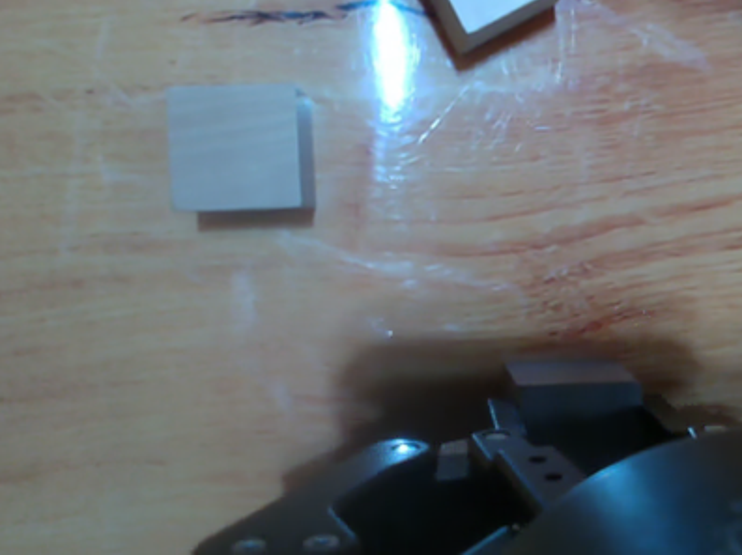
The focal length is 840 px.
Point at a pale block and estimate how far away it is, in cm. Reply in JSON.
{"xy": [242, 146], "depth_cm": 19.4}
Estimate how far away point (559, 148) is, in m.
0.23
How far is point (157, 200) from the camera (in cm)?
22.4
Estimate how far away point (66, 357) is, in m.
0.22
